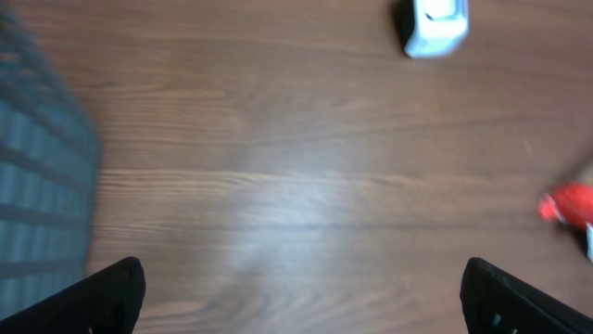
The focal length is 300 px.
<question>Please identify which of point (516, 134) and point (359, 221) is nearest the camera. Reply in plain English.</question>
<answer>point (359, 221)</answer>
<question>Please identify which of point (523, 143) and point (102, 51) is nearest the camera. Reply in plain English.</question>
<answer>point (102, 51)</answer>
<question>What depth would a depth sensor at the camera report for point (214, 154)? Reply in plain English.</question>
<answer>Around 40.9 cm.</answer>
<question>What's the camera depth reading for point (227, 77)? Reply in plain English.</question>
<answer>It's roughly 44.2 cm from the lens.</answer>
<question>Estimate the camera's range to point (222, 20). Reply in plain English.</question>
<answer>It's about 46.4 cm away.</answer>
